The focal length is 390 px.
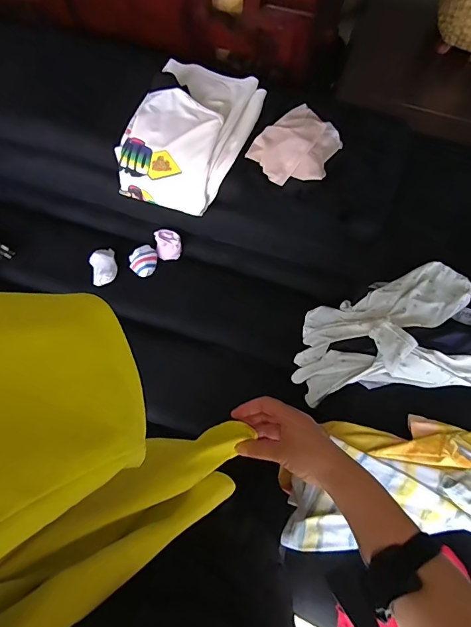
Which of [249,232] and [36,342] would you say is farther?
[249,232]

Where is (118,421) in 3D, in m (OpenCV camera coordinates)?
(-0.061, 0.056, 0.205)

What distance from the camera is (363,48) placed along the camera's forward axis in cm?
130.9

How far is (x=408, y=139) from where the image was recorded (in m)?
0.842

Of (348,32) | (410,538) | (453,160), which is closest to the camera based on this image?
(410,538)

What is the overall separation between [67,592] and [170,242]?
0.926 m

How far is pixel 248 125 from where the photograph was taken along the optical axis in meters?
0.879

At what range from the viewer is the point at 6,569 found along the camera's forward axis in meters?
0.210

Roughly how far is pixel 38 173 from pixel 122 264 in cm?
36.2

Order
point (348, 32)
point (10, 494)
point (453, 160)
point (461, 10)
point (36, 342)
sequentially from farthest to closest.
point (348, 32)
point (461, 10)
point (453, 160)
point (36, 342)
point (10, 494)

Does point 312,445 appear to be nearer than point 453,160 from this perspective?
Yes

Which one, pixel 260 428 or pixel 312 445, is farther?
pixel 260 428

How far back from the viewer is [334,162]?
0.804 metres

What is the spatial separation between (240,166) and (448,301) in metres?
0.505

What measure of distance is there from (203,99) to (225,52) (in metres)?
0.178

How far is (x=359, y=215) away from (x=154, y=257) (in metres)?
0.549

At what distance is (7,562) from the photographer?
212 mm

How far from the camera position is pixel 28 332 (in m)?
0.213

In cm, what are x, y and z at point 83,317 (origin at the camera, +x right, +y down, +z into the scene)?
(-9.2, 0.2, 23.9)

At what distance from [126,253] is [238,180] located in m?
0.406

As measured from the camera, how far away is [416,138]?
843 mm

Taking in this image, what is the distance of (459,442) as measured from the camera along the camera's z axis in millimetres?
663

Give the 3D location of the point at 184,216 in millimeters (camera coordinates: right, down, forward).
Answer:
(-136, -257, 1040)
